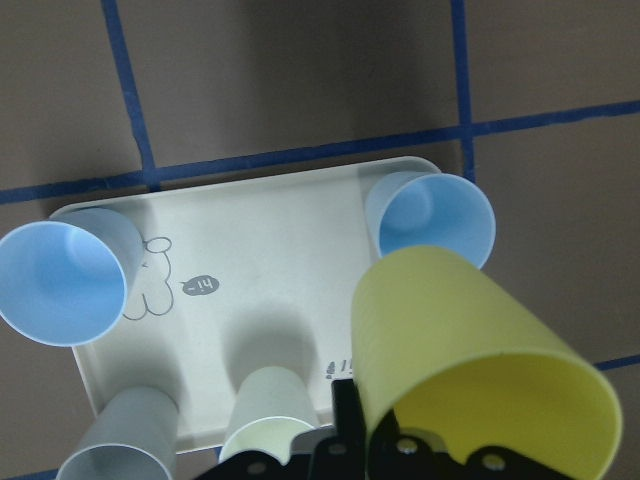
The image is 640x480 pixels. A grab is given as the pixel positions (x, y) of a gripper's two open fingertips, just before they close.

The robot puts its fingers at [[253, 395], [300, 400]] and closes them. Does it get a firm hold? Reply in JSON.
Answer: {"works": false, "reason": "too_narrow"}

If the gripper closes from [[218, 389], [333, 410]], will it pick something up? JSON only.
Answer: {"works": true}

